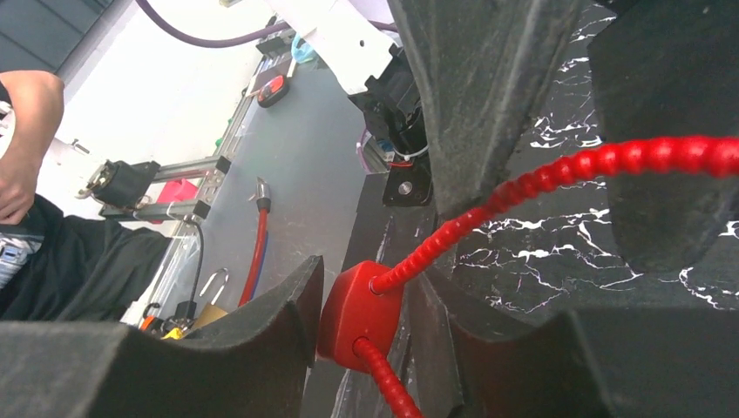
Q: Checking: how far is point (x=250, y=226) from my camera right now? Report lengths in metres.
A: 0.661 metres
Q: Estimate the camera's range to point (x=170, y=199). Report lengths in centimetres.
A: 86.1 centimetres
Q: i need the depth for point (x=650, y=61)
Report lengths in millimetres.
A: 93 millimetres
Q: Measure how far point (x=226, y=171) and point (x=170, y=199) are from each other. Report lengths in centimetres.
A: 17.0 centimetres
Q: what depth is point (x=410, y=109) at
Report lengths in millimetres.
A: 442 millimetres
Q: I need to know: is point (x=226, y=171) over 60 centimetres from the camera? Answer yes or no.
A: Yes
